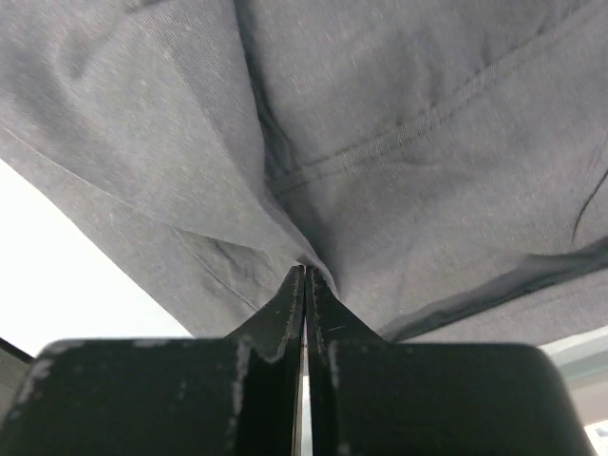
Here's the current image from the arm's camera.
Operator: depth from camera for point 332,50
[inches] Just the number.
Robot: 4.3
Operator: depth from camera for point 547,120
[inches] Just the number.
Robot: 4.5
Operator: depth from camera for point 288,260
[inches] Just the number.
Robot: 5.9
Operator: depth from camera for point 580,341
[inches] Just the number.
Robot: 7.2
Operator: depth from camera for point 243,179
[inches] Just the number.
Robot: 4.6
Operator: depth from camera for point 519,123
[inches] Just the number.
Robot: 4.5
